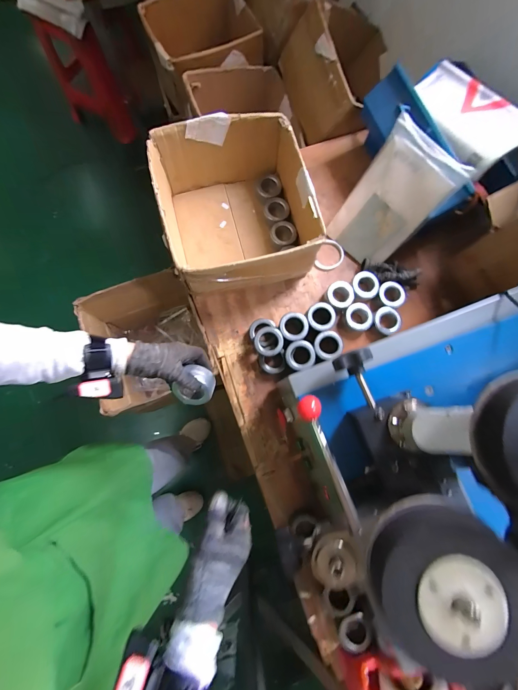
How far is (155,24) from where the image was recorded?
915mm

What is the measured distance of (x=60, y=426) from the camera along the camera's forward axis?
1.123m

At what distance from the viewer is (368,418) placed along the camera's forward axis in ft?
1.391

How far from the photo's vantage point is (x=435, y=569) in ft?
0.804

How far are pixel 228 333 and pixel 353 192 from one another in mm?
475

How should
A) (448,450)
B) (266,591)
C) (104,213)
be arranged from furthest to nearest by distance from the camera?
(104,213)
(266,591)
(448,450)

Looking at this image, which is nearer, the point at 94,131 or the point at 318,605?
the point at 318,605

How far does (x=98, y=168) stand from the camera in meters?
1.586

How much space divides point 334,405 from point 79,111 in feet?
6.343

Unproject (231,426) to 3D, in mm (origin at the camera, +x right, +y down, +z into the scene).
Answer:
(-123, 362, 1230)

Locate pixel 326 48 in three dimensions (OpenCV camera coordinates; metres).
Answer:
(0.180, -0.786, 0.732)

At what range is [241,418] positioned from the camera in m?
0.665

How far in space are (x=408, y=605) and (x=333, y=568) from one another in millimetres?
103

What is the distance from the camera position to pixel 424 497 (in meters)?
0.290

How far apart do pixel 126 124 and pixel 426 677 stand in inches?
85.80

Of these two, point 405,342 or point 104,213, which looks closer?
point 405,342

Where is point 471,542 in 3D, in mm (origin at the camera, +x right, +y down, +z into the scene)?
(189, 176, 246)

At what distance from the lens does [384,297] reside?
0.708 m

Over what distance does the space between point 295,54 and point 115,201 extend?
1.319 metres

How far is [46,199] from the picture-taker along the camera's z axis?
1.621 meters

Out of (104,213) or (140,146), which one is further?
(104,213)

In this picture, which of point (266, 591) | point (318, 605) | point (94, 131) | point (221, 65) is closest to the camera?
point (318, 605)

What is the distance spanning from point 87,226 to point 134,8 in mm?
1134
